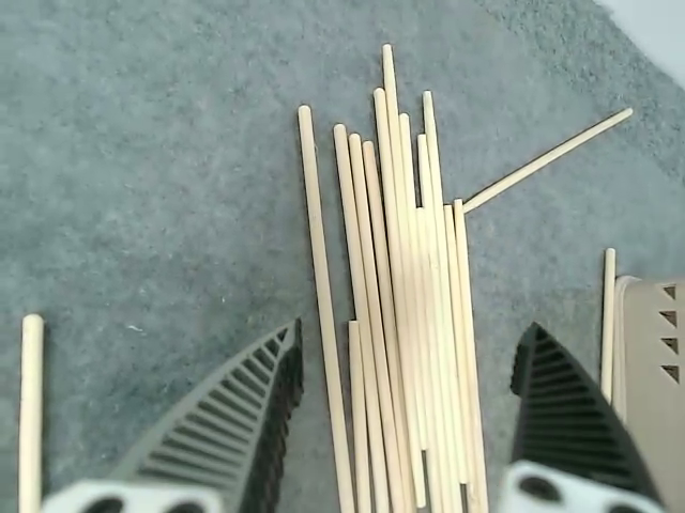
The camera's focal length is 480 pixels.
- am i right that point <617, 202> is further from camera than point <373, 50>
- Yes
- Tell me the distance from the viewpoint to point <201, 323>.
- I'd say 18.3cm.
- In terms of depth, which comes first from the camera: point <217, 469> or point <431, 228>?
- Point <217, 469> is the nearer one.
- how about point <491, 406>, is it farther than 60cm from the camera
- No
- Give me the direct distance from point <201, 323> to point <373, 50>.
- Approximately 15.8cm.
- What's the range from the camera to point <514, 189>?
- Looks like 28.2cm.
